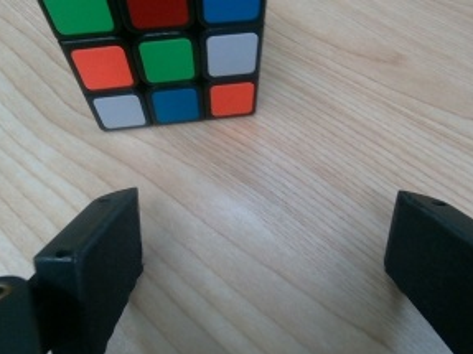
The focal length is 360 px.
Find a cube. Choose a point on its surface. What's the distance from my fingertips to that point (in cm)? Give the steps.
Where the fingertips would meet: at (256, 218), depth ≈ 11.2 cm
Cube: at (162, 55), depth ≈ 9.3 cm
Ahead = object depth - fingertip depth = 9.3 - 11.2 = -1.9 cm
Right of the fingertips ≈ -2.6 cm
Down from the fingertips ≈ -4.3 cm
Straight-line distance = sqrt(ahead^2 + right^2 + down^2) = sqrt((-1.9)^2 + (-2.6)^2 + (-4.3)^2) = 5.4 cm
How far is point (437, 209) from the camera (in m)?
0.078
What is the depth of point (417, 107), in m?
0.132
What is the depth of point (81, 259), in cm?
5.5
